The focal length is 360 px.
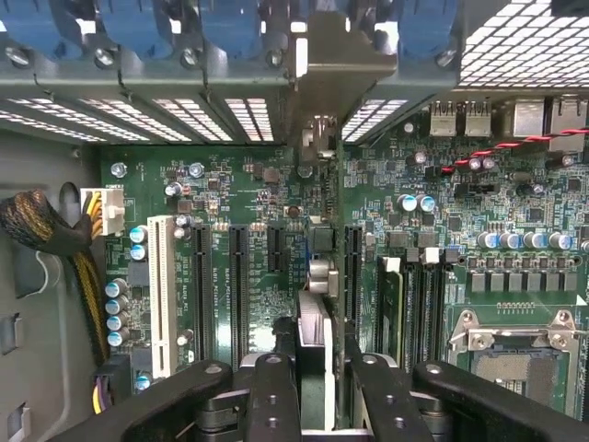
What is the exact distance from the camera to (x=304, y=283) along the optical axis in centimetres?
20.1

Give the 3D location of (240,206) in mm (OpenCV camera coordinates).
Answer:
(-29, -10, 197)

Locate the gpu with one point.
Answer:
(315, 276)

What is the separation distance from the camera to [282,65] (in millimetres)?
87

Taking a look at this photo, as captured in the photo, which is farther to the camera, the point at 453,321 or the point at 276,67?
the point at 453,321

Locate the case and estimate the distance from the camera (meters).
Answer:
[185, 100], 0.103 meters

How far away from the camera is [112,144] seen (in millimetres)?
190

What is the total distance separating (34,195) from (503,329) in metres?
0.23

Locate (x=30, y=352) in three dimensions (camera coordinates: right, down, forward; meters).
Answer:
(-0.111, 0.054, 0.152)

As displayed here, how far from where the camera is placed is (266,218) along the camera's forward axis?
19.8 centimetres

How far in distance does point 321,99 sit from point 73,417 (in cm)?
19.2

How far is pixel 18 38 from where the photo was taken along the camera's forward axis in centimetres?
7.6

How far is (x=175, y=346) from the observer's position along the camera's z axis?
19.7 centimetres

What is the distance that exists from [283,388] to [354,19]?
0.09 meters

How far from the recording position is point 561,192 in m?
0.20

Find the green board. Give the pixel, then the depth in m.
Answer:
(239, 183), 0.196 m

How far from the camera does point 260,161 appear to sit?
195mm

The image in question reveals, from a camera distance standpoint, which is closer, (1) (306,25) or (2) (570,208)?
(1) (306,25)

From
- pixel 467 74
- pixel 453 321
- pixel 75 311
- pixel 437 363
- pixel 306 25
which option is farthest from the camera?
pixel 453 321

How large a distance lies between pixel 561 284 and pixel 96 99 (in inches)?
9.30
